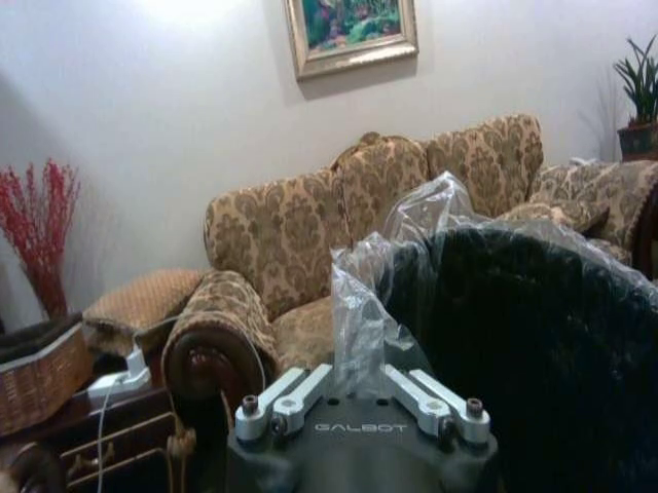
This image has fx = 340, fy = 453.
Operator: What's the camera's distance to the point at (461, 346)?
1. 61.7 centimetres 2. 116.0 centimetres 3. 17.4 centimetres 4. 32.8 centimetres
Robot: 4
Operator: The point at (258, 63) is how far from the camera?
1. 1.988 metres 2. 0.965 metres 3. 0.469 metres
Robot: 1
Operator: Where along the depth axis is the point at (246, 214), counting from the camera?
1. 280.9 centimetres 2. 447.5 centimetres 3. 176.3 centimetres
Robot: 3
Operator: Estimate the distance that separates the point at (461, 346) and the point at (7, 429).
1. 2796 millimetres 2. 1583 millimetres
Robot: 2
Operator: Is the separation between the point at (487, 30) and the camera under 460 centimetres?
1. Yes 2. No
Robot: 1
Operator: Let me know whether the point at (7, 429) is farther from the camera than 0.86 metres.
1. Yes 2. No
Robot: 1
